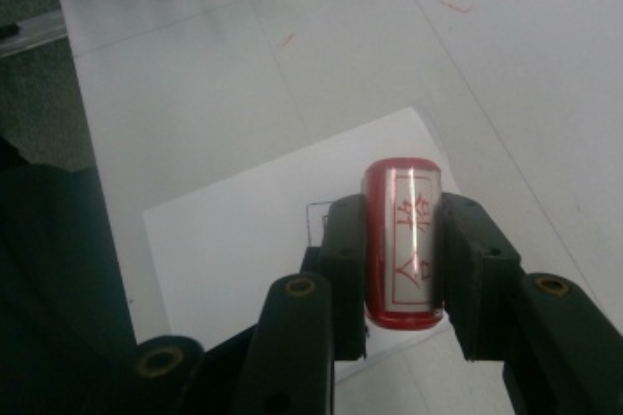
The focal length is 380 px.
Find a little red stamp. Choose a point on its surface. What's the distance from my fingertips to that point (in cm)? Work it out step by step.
Where the fingertips would meet: pixel (398, 226), depth ~ 11.2 cm
Little red stamp: pixel (403, 246), depth ~ 9.5 cm
Forward = object depth - fingertip depth = 9.5 - 11.2 = -1.7 cm
Right of the fingertips ~ 0.0 cm
Down from the fingertips ~ 0.4 cm
Total distance = sqrt(forward**2 + right**2 + down**2) = sqrt((-1.7)**2 + 0.0**2 + 0.4**2) = 1.7 cm
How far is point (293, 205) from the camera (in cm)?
18.7
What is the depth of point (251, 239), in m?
0.182
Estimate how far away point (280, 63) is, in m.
0.214
